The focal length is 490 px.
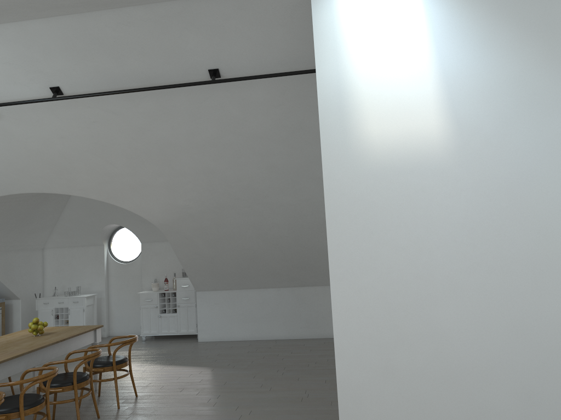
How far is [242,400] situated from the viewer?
17.8 ft

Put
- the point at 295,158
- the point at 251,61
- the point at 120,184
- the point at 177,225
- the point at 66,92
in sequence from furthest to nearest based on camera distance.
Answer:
1. the point at 177,225
2. the point at 120,184
3. the point at 295,158
4. the point at 66,92
5. the point at 251,61

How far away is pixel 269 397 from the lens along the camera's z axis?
17.9 feet

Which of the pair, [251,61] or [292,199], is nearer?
[251,61]

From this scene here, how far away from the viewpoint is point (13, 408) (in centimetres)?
405

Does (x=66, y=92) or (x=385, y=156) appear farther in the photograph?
(x=66, y=92)

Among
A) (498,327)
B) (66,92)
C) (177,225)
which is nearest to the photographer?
(498,327)

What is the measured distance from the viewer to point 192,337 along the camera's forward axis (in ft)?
30.6

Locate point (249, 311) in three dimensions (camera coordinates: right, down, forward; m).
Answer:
(-0.56, 2.10, 8.78)

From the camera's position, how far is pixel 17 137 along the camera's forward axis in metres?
6.21

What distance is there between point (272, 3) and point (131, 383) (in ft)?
16.4

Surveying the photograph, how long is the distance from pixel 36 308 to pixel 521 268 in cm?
911

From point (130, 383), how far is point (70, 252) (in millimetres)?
4699

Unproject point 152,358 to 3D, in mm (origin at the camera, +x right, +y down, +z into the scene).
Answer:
(-2048, 2604, 7743)

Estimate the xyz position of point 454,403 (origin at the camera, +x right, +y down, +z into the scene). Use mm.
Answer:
(1219, 1459, 3393)

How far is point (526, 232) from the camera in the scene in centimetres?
342

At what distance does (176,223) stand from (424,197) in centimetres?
471

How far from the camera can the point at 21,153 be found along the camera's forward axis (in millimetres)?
6434

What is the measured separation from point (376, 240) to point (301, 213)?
358cm

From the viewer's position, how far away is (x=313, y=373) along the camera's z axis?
20.7 feet

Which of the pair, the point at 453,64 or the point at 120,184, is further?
the point at 120,184

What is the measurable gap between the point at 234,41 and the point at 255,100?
77 cm

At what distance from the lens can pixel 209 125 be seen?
593cm
